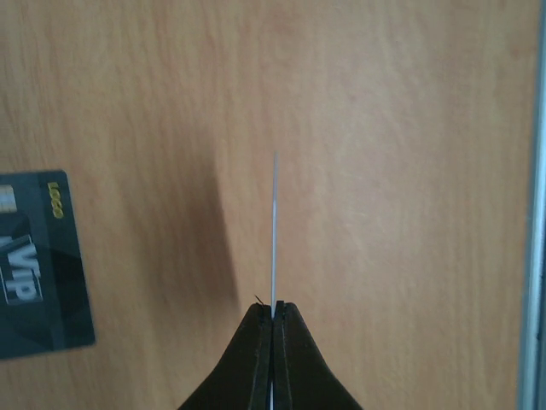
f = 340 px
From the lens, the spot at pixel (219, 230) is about 16.4 centimetres away.
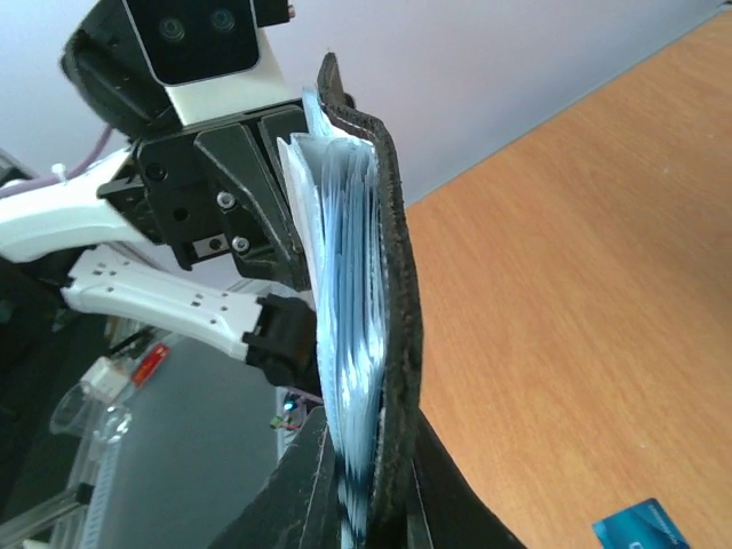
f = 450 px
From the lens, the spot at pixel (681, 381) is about 38.0 centimetres away.
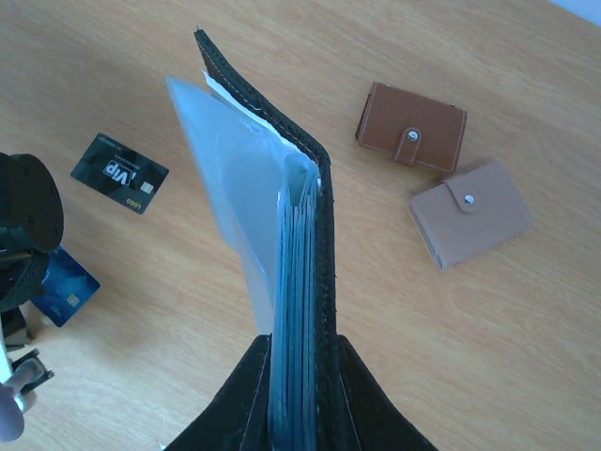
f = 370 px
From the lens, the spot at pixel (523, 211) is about 36.6 centimetres away.
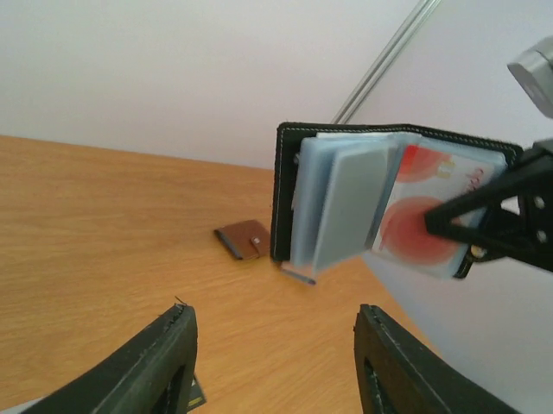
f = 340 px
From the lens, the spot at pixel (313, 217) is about 21.7 centimetres away.
